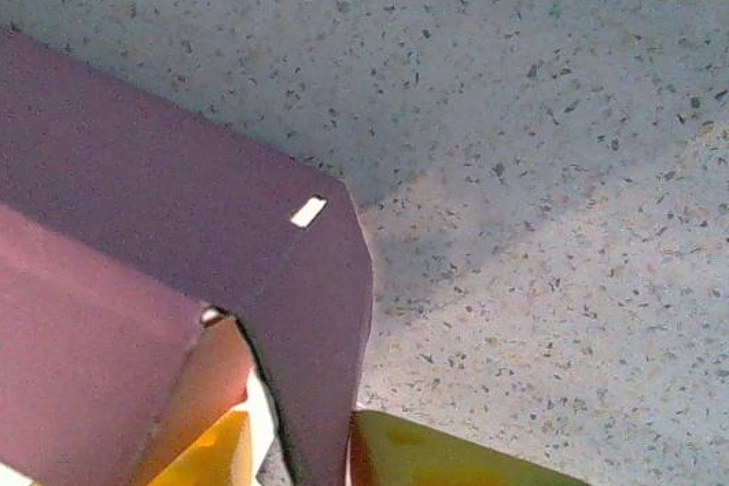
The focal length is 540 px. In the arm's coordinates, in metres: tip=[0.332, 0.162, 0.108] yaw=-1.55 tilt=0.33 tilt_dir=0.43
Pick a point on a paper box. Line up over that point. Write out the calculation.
Paper box: at (74, 293)
Spot straight below the gripper: (336, 293)
Error right in the picture ≈ -0.022 m
Error up in the picture ≈ 0.032 m
Picture right, in the arm's axes = (cos(yaw), sin(yaw)) = (cos(-1.55), sin(-1.55)) = (0.021, -1.000)
Picture up, in the arm's axes = (-sin(yaw), cos(yaw)) = (1.000, 0.021)
Move = error right × picture right + error up × picture up = -0.022 × (0.021, -1.000) + 0.032 × (1.000, 0.021) = (0.032, 0.023) m
New position = tip + move = (0.332, 0.162) + (0.032, 0.023) = (0.364, 0.185) m
Length of the move = √(0.032² + 0.023²) = 0.039 m
Already lined up (within 0.02 m)? 0.039 ≥ 0.02, so no
